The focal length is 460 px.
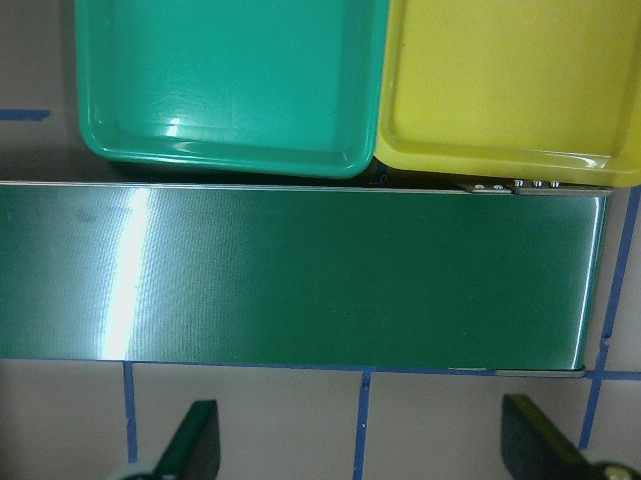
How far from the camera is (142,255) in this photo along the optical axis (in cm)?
37.6

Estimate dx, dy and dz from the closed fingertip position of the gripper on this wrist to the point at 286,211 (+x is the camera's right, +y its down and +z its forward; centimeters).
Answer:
(-4.2, -8.0, 20.7)

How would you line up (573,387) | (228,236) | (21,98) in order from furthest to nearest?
(573,387), (21,98), (228,236)

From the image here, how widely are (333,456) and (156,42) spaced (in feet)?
1.466

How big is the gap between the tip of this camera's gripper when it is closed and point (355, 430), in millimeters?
365

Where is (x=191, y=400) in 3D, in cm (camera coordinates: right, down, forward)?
(-14.1, 17.2, 48.6)

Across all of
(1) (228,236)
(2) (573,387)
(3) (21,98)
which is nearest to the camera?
(1) (228,236)

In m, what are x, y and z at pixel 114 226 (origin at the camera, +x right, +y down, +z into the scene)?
(-0.169, -0.008, 0.370)

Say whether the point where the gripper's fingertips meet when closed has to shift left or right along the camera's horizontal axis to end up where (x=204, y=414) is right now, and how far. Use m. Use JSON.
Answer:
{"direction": "left", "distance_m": 0.046}

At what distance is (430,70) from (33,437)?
21.80 inches

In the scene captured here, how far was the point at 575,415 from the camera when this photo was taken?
0.490 metres

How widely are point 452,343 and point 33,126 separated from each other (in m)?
0.417

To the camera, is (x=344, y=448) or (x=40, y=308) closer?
(x=40, y=308)

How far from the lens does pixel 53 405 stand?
48.7 centimetres

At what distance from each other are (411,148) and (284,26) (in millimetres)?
150

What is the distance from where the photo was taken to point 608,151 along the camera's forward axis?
1.379 feet

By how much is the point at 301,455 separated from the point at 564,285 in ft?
1.054

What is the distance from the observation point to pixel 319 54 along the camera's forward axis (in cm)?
39.8

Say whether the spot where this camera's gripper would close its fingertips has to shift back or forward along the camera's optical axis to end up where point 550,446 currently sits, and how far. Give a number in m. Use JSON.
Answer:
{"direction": "back", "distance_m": 0.046}

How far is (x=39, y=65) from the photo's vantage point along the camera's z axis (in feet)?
1.318

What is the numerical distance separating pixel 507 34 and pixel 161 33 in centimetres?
29.6

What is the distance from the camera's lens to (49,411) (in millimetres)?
489

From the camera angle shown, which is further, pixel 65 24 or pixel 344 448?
pixel 344 448

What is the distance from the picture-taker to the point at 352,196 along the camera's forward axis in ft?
1.191

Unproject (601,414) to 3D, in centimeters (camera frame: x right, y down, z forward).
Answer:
(29.2, 18.9, 48.9)

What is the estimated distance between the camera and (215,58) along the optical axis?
0.400m
